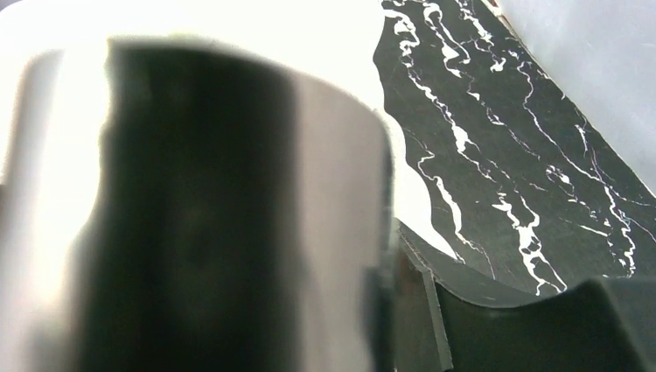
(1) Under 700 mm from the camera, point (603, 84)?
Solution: yes
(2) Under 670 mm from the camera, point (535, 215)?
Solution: yes
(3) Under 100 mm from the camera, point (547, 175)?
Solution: no
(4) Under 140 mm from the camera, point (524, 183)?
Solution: no
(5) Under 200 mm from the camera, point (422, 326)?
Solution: yes
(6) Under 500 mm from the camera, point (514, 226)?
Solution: yes
